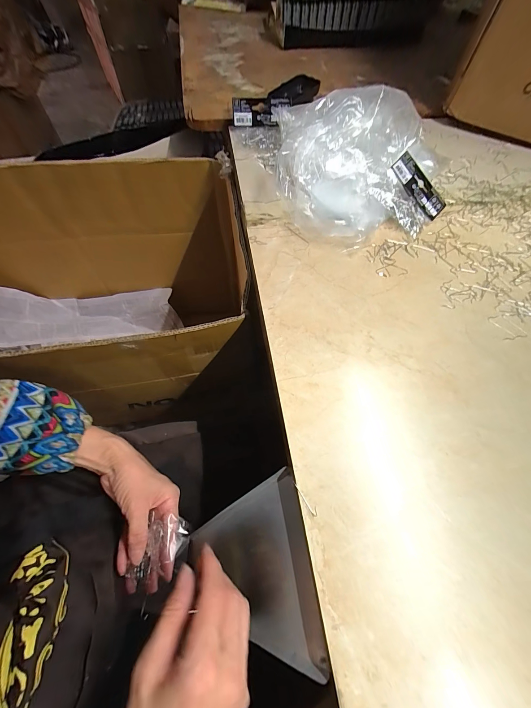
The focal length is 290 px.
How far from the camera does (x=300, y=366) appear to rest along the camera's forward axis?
0.316 metres

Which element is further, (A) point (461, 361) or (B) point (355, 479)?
(A) point (461, 361)

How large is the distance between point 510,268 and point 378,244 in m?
0.176

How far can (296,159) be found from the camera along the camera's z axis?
0.415 metres

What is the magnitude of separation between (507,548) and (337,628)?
0.157 meters

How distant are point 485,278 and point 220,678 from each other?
481 mm

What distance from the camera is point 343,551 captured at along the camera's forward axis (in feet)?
0.787

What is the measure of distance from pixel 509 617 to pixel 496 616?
0.010m

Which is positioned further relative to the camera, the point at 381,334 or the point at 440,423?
the point at 381,334

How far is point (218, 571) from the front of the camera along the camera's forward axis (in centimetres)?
23.3

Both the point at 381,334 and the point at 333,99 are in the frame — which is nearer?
the point at 381,334

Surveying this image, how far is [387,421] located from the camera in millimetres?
291

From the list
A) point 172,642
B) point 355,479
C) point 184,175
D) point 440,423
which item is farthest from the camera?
point 184,175

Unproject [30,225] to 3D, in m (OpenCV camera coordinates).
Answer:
(-0.472, -0.257, 0.586)

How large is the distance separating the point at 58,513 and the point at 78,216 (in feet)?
1.788

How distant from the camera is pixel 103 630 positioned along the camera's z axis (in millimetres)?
286

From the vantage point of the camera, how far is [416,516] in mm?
252

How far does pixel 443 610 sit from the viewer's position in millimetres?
223

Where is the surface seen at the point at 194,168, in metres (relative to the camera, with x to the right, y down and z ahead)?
(-0.128, -0.334, 0.525)

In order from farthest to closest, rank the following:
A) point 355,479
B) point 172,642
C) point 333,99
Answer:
point 333,99 > point 355,479 > point 172,642

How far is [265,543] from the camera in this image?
276 millimetres

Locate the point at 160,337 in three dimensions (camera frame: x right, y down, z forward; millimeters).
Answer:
(-134, -21, 371)
